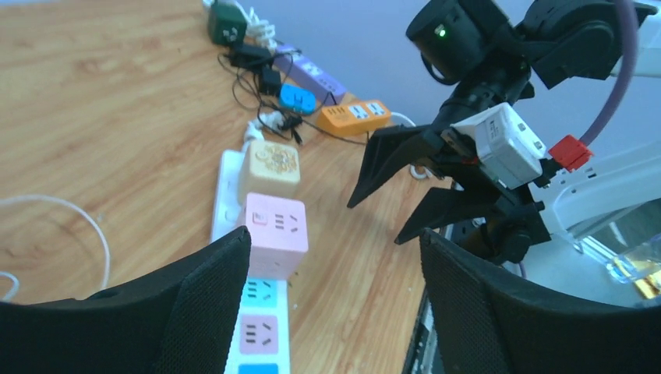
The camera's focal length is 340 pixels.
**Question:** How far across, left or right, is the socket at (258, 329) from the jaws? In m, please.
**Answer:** Left: 0.070m

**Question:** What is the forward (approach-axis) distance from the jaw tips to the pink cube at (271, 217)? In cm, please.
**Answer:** ~9.9cm

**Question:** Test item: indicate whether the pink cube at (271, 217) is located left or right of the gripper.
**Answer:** Left

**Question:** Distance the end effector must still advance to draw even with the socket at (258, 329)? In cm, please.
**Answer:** ~1.5cm

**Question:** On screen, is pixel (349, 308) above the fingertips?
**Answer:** No

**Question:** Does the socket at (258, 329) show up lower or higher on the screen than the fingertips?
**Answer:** Lower

